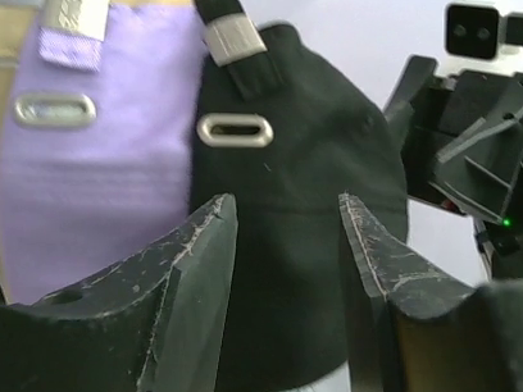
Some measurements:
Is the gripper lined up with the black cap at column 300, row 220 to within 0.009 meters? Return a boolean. false
